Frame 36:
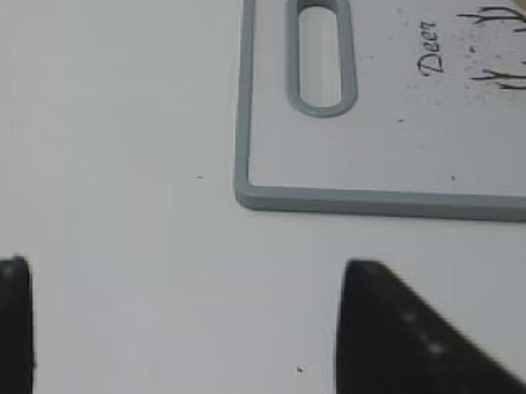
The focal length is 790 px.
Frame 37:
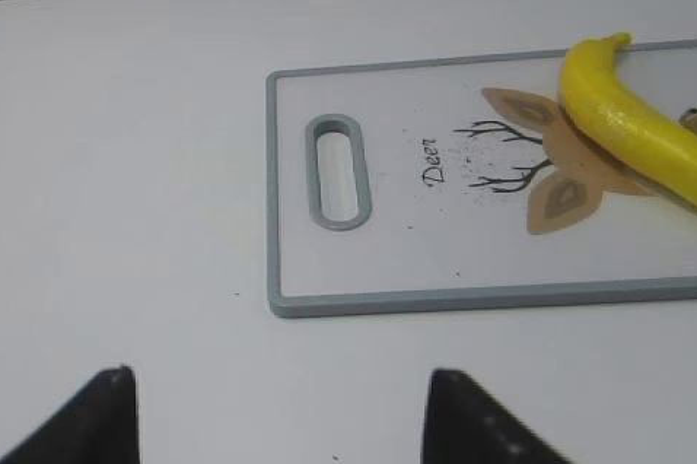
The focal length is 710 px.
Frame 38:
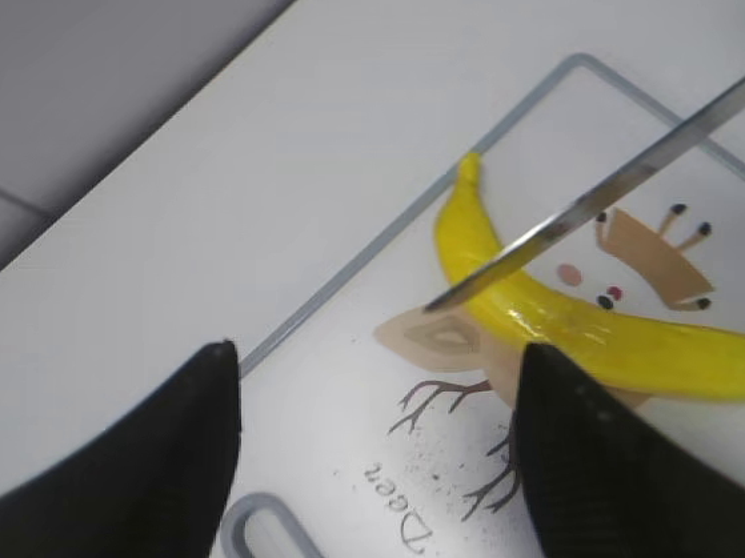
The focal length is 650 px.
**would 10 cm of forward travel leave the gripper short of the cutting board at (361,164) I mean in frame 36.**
Yes.

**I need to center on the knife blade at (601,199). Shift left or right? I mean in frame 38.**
Looks like right.

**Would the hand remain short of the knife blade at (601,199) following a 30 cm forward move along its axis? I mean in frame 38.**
No.

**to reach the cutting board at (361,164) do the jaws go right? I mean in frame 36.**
Yes.

